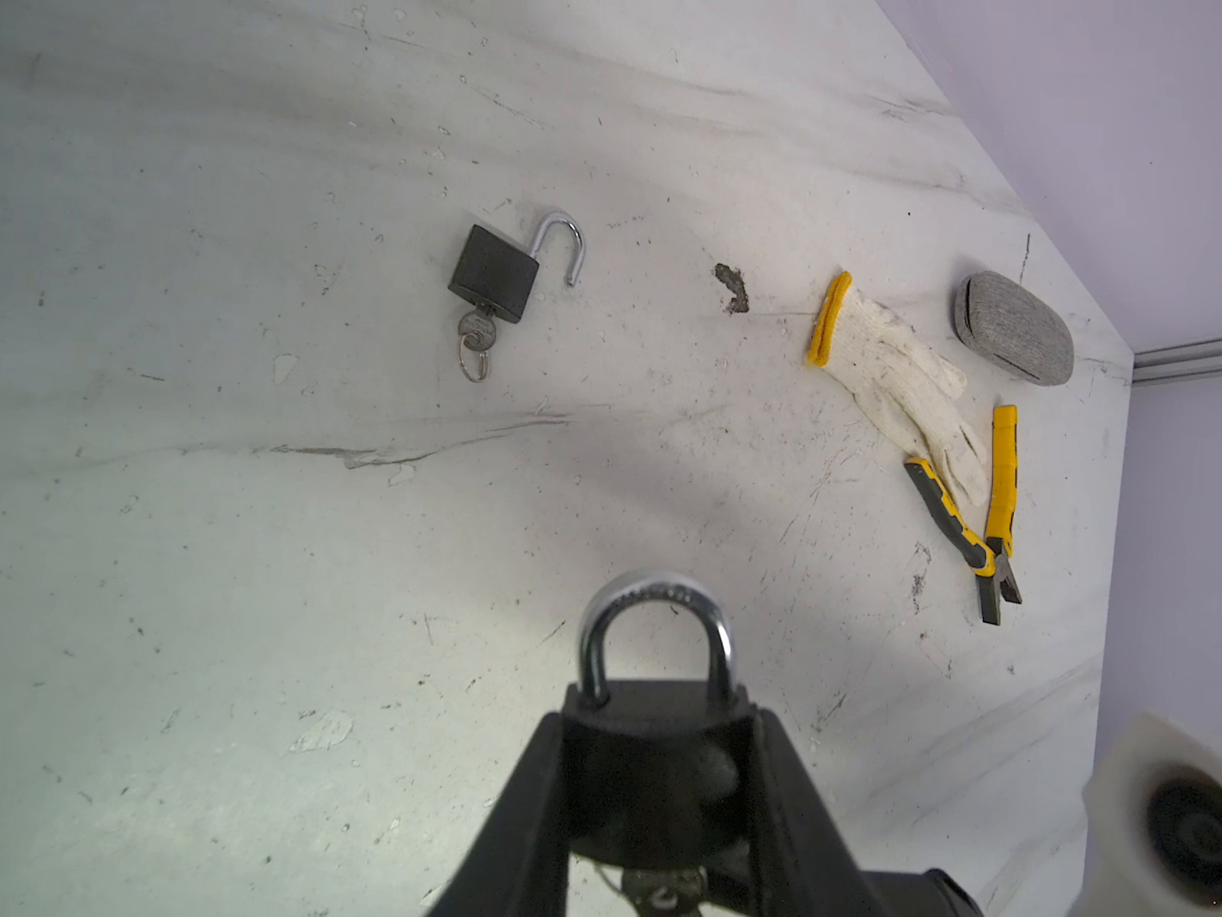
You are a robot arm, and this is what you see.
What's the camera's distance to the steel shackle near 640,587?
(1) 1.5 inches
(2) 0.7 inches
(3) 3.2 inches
(3) 3.2 inches
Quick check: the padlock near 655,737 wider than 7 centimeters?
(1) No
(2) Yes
(1) No
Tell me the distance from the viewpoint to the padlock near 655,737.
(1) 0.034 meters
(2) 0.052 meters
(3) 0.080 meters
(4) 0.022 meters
(3) 0.080 meters
